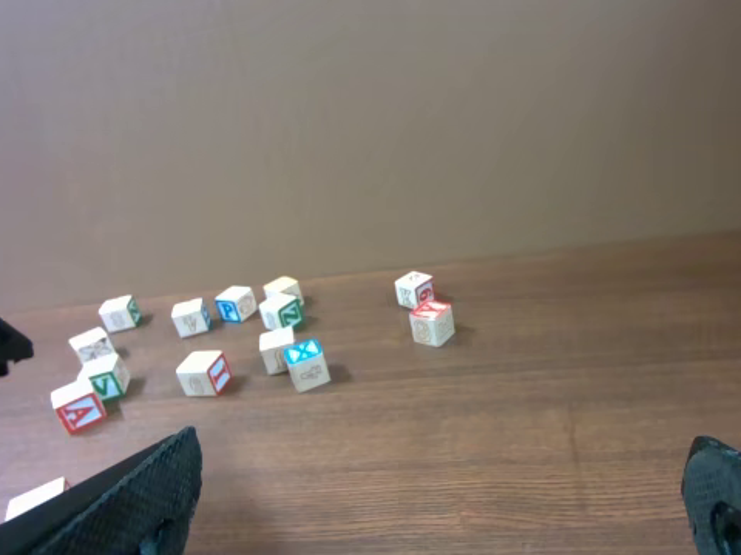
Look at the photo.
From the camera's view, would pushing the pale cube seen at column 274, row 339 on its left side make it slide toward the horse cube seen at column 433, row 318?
yes
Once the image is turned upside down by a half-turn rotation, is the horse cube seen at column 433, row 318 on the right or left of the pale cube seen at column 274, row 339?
left
